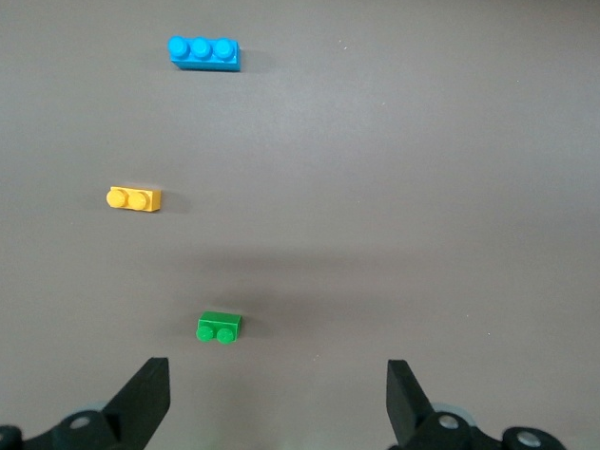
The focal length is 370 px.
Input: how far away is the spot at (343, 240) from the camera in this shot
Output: 60.9 centimeters
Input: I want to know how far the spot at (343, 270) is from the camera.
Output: 61.7 centimeters
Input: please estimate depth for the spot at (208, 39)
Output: 55.8 centimeters
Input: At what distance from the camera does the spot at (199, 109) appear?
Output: 57.4 centimeters
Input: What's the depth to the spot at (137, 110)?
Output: 57.2 centimeters
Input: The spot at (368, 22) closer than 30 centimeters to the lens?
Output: no
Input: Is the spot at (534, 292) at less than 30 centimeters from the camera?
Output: no
